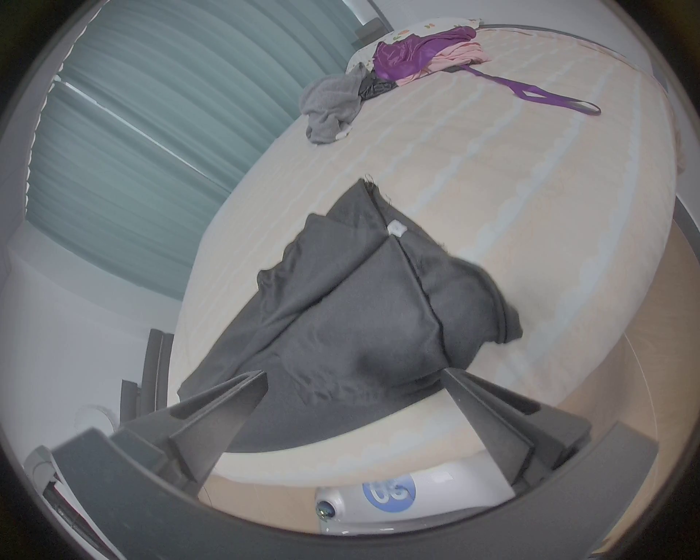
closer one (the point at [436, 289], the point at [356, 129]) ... The point at [436, 289].
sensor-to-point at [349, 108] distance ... 13.9 inches.
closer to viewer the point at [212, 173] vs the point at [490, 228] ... The point at [490, 228].
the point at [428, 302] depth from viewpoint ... 4.8 inches.
